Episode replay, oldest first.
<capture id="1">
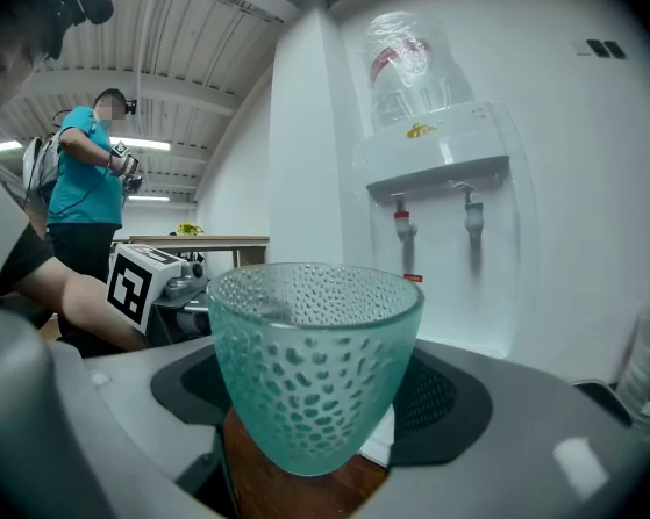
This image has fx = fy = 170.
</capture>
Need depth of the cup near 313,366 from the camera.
0.039 m

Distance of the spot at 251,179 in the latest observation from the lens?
1.704 m

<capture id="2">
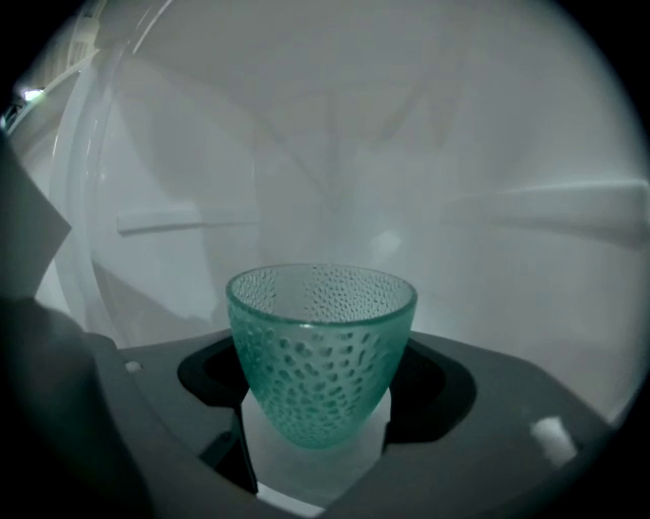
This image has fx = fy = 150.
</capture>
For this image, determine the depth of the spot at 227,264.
0.142 m

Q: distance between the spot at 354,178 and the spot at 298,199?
0.062 m

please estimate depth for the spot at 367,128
0.117 m

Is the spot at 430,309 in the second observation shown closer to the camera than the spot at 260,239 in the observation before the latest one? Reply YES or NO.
YES

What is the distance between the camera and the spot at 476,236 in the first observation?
0.232 m

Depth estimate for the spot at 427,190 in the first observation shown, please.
0.276 m

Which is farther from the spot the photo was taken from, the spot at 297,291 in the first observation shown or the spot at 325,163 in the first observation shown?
the spot at 325,163 in the first observation shown

